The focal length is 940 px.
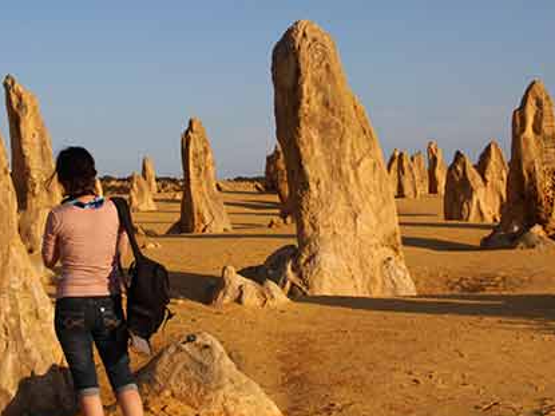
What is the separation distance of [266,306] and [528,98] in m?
11.5

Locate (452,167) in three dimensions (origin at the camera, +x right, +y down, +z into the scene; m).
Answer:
(5.25, -1.21, 28.73)

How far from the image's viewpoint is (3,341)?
707 cm

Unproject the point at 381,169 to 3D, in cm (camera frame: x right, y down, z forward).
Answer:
(150, -56, 1371)

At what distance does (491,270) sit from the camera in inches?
598

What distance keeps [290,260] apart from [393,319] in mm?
2692

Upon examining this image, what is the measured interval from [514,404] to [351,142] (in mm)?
7024

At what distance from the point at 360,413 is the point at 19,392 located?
256cm

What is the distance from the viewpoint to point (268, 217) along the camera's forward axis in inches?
1296

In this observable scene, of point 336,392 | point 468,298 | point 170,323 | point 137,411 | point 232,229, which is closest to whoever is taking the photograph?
point 137,411

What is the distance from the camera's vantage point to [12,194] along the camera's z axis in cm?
745

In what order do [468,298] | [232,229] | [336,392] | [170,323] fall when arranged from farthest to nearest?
[232,229], [468,298], [170,323], [336,392]

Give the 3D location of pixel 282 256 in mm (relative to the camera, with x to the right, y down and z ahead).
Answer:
(71, 679, 13240)

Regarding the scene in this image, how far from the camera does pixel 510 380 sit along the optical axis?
7758 mm

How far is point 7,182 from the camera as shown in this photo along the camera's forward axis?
7.39m

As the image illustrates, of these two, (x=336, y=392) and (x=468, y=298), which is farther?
(x=468, y=298)

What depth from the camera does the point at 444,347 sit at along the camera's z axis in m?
9.04

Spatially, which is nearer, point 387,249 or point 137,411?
point 137,411

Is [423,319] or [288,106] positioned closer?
[423,319]

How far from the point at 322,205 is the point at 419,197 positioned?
3011cm

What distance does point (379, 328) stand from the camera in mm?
10009

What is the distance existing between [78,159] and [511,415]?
3.47 m

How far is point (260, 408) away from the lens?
647 cm
